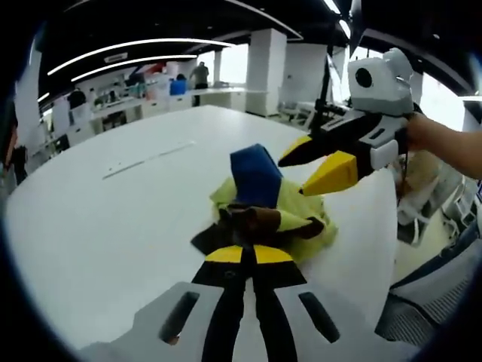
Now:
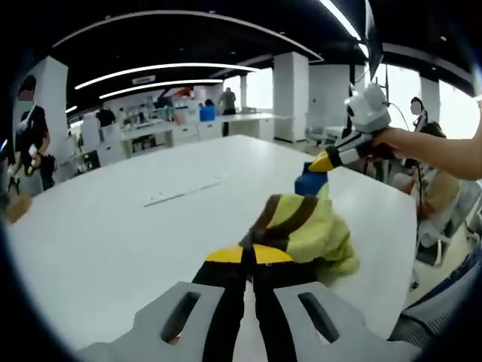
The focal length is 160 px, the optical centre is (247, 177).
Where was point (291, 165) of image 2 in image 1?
[262, 131]
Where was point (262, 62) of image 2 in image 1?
[239, 38]
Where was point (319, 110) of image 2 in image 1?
[294, 86]
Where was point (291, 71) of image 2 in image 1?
[267, 47]
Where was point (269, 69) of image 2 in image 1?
[246, 45]
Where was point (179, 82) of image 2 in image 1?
[152, 58]
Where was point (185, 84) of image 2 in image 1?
[158, 60]
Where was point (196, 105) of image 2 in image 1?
[166, 80]
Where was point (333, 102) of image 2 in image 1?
[309, 78]
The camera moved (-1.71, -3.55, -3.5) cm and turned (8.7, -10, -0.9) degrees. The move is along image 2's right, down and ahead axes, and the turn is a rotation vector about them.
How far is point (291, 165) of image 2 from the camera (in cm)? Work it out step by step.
In image 1: (262, 131)
Lens distortion: small
Corrected for the turn = (262, 131) rotated by (-8.7, 10, 0.9) degrees = (291, 156)
Parallax in y = 156 - 165 = -9 px, too small to triangulate
Estimated depth ≈ 63.7 cm
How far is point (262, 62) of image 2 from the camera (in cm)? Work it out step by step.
In image 1: (239, 38)
Lens distortion: too large to triangulate
Estimated depth ≈ 457.1 cm
